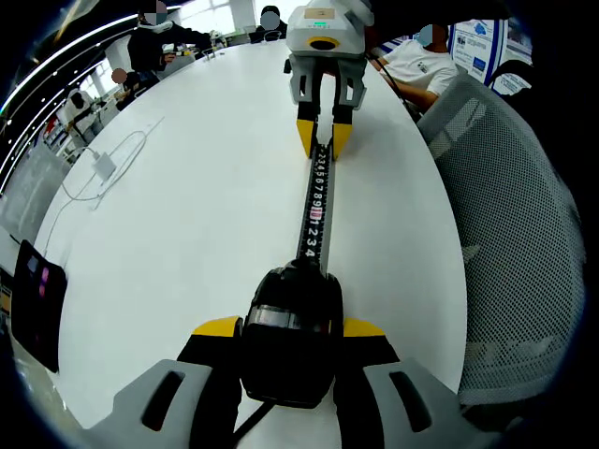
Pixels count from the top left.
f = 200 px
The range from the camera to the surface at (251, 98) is 14.5 in.
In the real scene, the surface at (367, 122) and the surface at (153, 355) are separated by 17.6 in, point to point.
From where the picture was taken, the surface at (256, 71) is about 19.7 in away.
